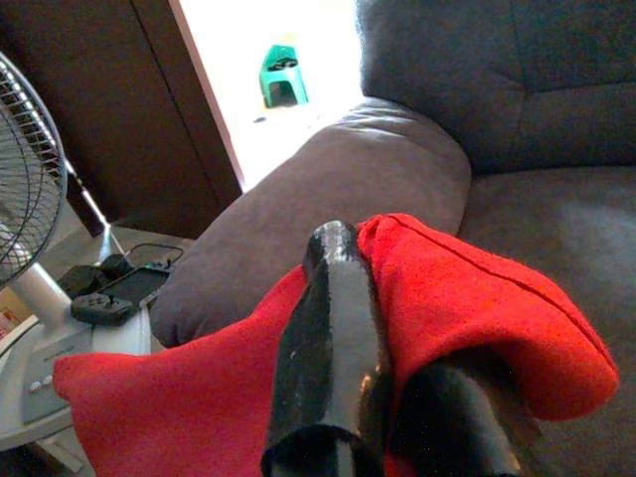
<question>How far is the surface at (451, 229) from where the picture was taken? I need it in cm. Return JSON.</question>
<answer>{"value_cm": 53.5}</answer>
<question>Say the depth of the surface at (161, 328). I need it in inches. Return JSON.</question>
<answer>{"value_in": 15.7}</answer>
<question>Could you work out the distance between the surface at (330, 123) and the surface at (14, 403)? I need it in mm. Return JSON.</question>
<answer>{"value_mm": 645}</answer>
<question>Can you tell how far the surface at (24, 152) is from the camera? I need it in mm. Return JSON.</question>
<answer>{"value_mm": 449}</answer>
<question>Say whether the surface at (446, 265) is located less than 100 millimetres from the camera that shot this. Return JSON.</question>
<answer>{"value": true}</answer>
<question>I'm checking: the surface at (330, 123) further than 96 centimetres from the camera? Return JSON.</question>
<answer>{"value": false}</answer>
